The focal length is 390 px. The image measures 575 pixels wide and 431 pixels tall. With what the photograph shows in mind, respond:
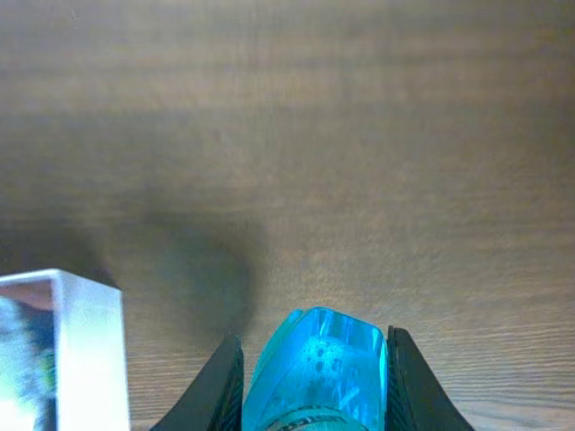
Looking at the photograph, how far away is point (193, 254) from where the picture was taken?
0.975ft

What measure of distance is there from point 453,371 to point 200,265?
20.4cm

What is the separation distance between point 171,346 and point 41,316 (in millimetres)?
103

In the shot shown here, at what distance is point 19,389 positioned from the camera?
0.172 m

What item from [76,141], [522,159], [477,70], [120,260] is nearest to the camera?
[120,260]

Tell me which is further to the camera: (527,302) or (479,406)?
(527,302)

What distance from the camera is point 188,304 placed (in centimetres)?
28.6

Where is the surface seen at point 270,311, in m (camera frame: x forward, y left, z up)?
(0.287, 0.013, -0.071)

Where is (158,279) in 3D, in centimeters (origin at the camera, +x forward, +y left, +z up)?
(29.0, 9.5, -4.7)

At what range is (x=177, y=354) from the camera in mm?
275

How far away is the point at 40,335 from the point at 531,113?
414mm

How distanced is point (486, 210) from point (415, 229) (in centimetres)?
6.7

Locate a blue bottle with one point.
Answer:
(319, 364)

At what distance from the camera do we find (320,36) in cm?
36.4

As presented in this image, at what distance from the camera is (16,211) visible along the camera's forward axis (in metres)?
0.299

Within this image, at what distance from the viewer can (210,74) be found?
13.57 inches

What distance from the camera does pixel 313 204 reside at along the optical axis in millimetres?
315

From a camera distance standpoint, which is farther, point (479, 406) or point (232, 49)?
point (232, 49)
